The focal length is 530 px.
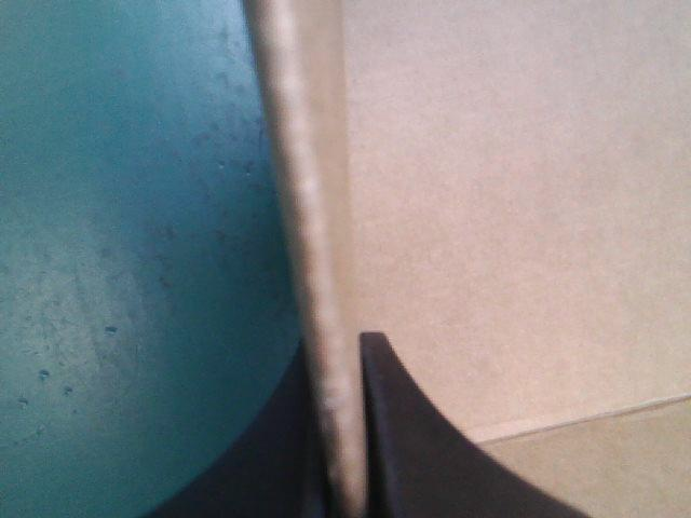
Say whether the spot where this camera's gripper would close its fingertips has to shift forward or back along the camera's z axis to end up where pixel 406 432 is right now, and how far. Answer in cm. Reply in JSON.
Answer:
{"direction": "back", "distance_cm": 4.3}

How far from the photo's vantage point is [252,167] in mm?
200

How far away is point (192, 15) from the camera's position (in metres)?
0.19

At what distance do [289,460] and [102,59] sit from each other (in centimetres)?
16.8

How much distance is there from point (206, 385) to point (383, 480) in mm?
158

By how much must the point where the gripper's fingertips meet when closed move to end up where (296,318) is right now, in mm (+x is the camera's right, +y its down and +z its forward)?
(-19, 3, 91)

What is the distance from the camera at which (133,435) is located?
21.1 centimetres

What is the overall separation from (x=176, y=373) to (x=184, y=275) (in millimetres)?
39

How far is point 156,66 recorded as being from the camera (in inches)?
7.54

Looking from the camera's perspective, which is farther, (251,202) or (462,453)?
(251,202)

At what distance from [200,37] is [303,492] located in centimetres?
17.0

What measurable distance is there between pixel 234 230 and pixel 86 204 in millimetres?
53

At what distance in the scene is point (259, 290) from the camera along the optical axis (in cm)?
20.8

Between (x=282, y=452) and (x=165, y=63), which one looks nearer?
(x=282, y=452)

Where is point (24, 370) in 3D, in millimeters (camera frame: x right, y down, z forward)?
(-118, 52, 202)

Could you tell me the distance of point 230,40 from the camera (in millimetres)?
193

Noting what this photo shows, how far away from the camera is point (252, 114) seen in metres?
0.20

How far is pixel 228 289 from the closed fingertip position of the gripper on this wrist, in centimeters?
9.8

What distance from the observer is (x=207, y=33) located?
0.19 metres

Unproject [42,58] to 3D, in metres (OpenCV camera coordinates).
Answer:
(-0.103, -0.060, 0.187)

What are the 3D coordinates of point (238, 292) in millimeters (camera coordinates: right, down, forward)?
(-40, 24, 207)

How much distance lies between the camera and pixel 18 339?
20.0 centimetres

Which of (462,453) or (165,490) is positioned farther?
(165,490)

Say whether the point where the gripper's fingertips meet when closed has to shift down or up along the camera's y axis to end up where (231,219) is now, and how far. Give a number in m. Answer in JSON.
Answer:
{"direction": "up", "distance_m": 0.036}

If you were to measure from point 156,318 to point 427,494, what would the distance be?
16.4 cm
